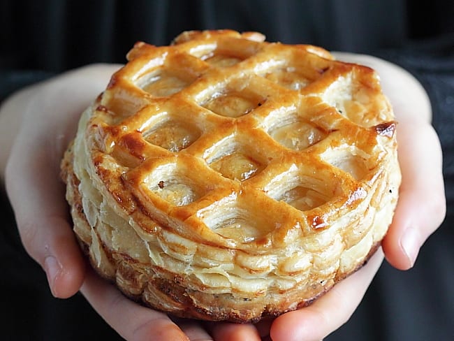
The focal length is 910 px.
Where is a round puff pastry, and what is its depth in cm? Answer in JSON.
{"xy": [232, 175], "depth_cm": 32.5}
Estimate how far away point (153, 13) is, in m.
0.477
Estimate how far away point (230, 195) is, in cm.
31.1
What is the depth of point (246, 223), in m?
0.312
